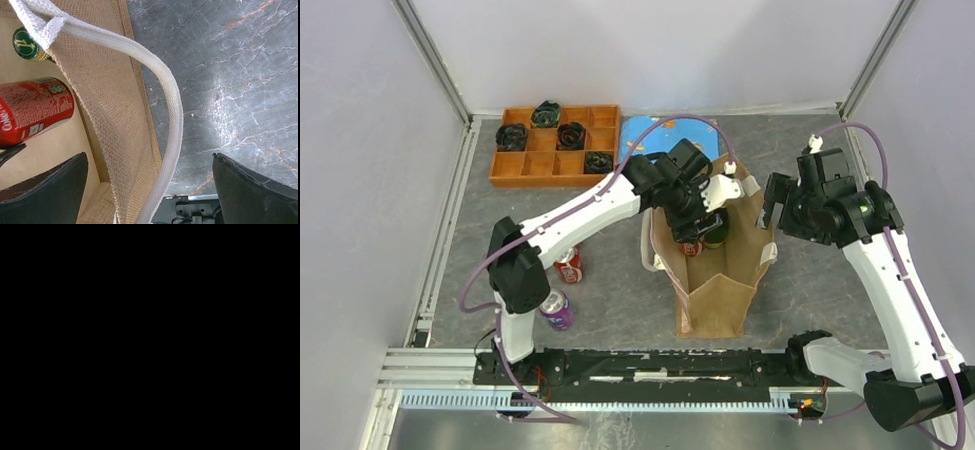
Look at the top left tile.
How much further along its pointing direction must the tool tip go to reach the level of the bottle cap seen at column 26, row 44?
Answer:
86 millimeters
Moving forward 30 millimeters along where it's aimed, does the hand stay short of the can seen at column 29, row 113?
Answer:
Yes
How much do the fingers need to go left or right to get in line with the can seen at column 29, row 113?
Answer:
122 millimeters left
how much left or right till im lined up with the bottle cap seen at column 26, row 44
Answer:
99 millimeters left
